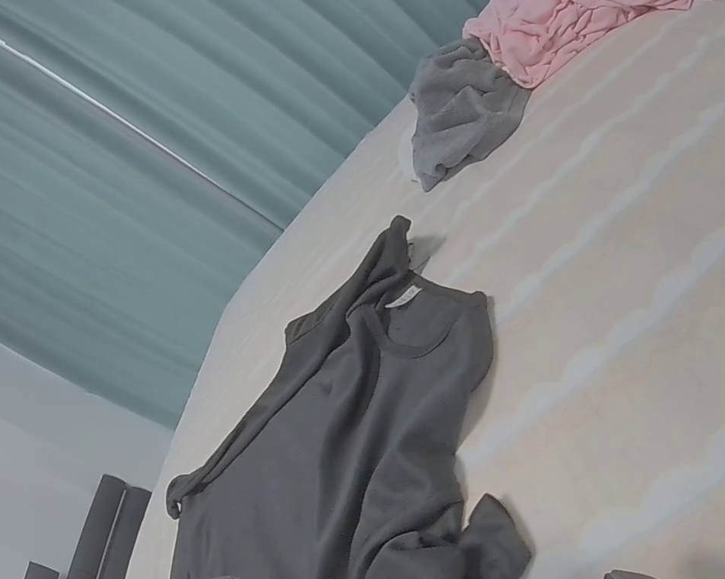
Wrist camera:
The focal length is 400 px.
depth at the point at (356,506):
0.2 metres
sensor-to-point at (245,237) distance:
1.8 metres
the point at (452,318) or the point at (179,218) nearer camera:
the point at (452,318)
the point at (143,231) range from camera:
1.8 metres
